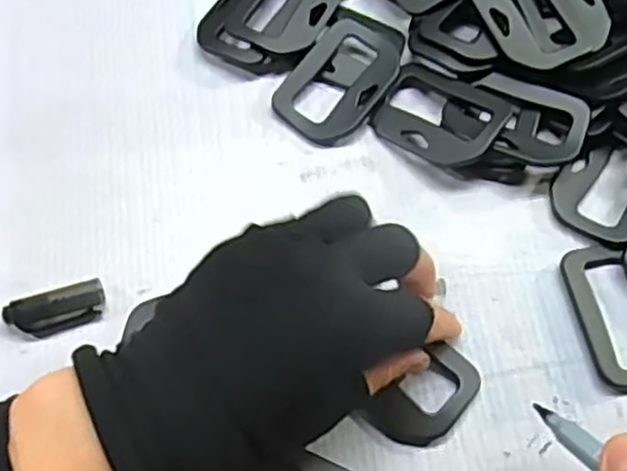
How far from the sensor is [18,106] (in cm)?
34.7

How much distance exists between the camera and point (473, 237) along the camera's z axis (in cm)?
32.2

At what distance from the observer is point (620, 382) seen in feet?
0.954

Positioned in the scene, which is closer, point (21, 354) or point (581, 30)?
point (21, 354)

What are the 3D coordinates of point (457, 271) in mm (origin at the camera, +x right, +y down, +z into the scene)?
(61, 15, 315)

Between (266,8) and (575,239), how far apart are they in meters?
0.179

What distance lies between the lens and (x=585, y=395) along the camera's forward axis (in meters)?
0.292

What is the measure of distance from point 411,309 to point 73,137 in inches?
7.19

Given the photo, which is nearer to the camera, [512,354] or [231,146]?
[512,354]

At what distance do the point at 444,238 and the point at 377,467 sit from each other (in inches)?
3.98

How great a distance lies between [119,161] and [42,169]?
3.5 centimetres

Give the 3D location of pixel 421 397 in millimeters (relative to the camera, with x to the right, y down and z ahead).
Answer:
(42, 63, 291)

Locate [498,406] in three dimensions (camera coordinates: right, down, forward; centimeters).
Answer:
(7.2, 6.7, 29.0)

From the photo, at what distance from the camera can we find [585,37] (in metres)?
0.341

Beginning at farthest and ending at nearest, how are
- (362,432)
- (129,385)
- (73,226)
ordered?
(73,226), (362,432), (129,385)

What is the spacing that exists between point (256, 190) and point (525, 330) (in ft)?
0.423

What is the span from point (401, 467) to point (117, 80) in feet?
0.714

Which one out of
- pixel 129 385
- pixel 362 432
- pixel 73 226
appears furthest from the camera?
pixel 73 226

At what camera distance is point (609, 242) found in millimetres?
314

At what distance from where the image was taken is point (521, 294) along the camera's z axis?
31.0 centimetres

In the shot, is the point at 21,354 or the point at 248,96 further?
the point at 248,96

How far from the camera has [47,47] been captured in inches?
14.21

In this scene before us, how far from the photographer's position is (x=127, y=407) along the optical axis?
22.0cm
